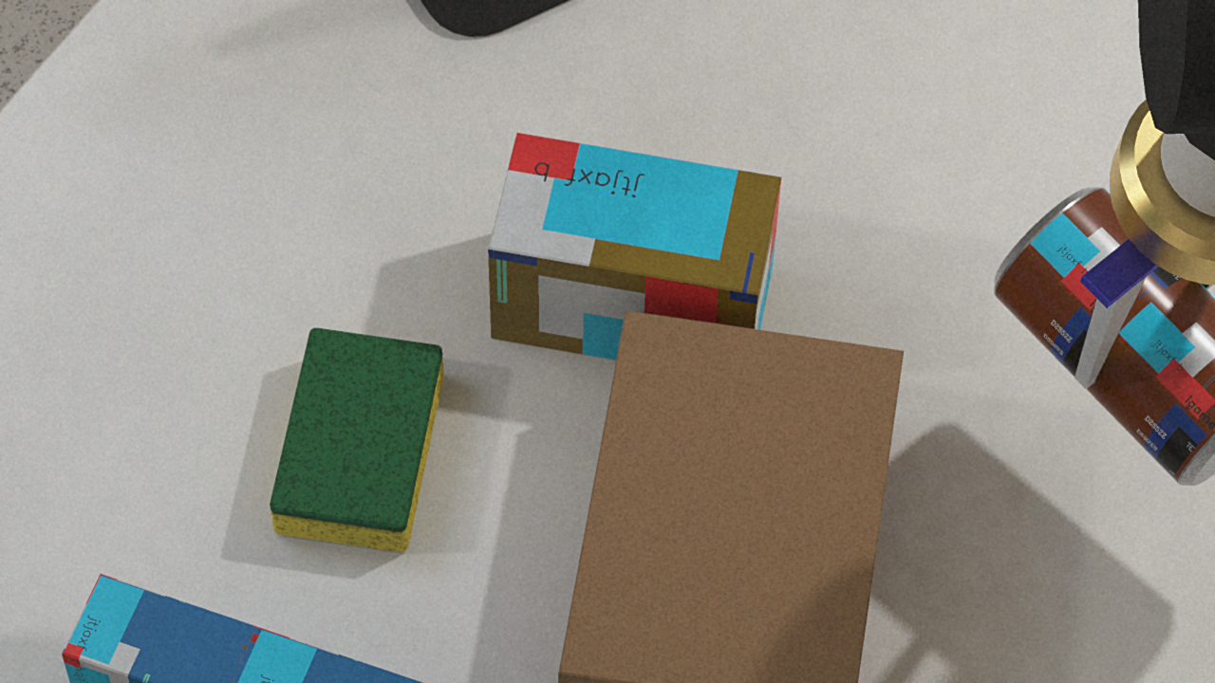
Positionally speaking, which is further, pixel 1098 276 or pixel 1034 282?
pixel 1034 282

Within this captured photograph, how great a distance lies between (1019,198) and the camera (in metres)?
1.688

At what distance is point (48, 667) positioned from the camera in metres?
1.561

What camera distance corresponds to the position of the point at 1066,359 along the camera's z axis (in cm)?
150.8

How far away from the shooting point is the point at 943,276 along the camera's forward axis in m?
1.666

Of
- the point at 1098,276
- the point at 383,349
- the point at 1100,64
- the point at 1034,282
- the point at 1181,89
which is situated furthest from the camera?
the point at 1100,64

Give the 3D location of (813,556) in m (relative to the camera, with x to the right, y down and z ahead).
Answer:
(0.088, 0.092, 1.516)

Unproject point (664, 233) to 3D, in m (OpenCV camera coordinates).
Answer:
(0.026, -0.048, 1.581)

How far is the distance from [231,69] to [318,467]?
0.785ft

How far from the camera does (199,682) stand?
1.448 m

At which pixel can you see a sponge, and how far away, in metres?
(357,440), 1.589 metres

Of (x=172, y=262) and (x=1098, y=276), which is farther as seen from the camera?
(x=172, y=262)

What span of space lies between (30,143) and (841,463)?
1.425ft

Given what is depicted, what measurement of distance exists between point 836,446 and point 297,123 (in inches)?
13.08

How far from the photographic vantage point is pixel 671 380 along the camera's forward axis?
1.558 m

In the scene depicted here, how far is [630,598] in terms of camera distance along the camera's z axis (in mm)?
1505

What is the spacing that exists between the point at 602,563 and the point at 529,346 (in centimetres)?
16.4

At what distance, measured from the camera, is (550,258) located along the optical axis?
1.574 metres
